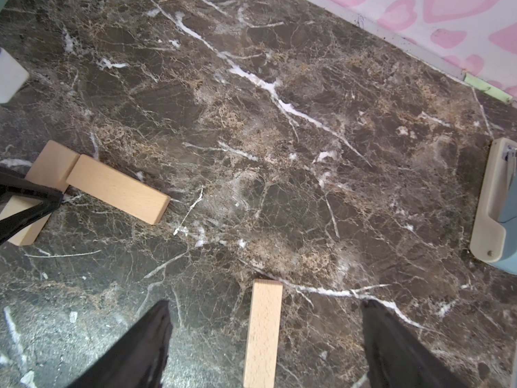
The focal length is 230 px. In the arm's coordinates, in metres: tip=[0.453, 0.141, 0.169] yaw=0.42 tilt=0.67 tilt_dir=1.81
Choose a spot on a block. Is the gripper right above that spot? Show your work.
Block: pixel (93, 177)
Spot straight below the gripper: (246, 262)
Gap right in the image ≈ -0.148 m
Gap up in the image ≈ 0.075 m
Image right, in the arm's axes = (cos(yaw), sin(yaw)) = (cos(0.42), sin(0.42)) = (0.913, 0.408)
Image up, in the arm's axes = (-sin(yaw), cos(yaw)) = (-0.408, 0.913)
Move = gap right × image right + gap up × image up = -0.148 × (0.913, 0.408) + 0.075 × (-0.408, 0.913) = (-0.166, 0.008) m
New position = tip + move = (0.453, 0.141) + (-0.166, 0.008) = (0.287, 0.149) m
Length of the move = √((-0.166)² + 0.008²) = 0.166 m
Lined up (within 0.02 m)? 0.166 ≥ 0.02, so no
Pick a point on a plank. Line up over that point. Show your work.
Plank: pixel (56, 160)
Spot straight below the gripper: (246, 262)
Gap right in the image ≈ -0.182 m
Gap up in the image ≈ 0.089 m
Image right, in the arm's axes = (cos(yaw), sin(yaw)) = (cos(0.42), sin(0.42)) = (0.913, 0.408)
Image up, in the arm's axes = (-sin(yaw), cos(yaw)) = (-0.408, 0.913)
Move = gap right × image right + gap up × image up = -0.182 × (0.913, 0.408) + 0.089 × (-0.408, 0.913) = (-0.202, 0.007) m
New position = tip + move = (0.453, 0.141) + (-0.202, 0.007) = (0.251, 0.148) m
Length of the move = √((-0.202)² + 0.007²) = 0.202 m
Lined up before the move (within 0.02 m)? 0.202 ≥ 0.02, so no
